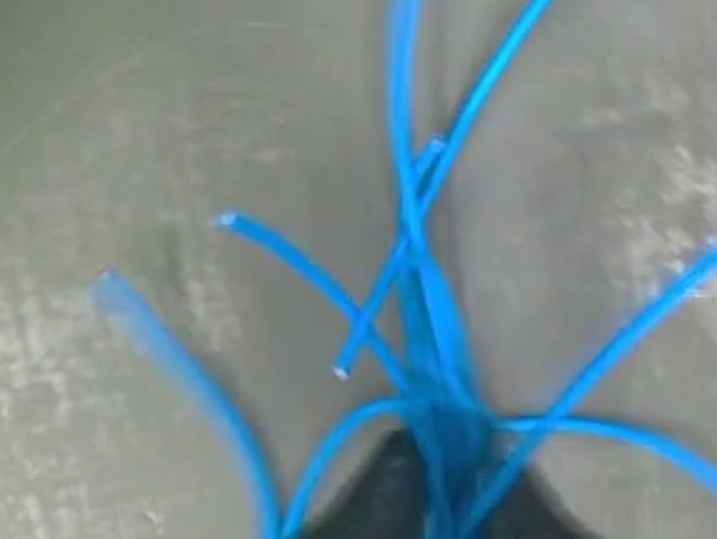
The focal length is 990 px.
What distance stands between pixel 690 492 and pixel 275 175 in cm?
8.1

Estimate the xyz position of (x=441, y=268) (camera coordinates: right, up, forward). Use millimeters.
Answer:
(13, 0, 146)

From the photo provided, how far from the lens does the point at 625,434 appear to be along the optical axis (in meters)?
0.149

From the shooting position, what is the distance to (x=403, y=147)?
0.471ft

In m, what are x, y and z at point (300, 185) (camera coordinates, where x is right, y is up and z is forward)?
(-0.008, 0.012, 0.145)

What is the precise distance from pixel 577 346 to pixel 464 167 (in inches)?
1.26

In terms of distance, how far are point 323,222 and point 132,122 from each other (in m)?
0.031

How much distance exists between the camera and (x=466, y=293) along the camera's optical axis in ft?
0.481

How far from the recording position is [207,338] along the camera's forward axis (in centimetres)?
15.0

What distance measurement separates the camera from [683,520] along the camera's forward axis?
0.496ft

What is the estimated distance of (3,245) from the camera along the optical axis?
149 mm

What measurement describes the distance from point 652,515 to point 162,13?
105 millimetres

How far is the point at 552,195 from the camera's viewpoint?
0.471 ft

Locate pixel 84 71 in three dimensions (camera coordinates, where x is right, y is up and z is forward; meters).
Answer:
(-0.038, 0.028, 0.144)

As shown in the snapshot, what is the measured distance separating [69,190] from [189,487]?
1.91 inches

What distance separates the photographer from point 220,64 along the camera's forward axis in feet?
0.469

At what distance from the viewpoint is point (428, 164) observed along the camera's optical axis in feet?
0.472

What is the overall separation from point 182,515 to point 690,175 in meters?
0.094
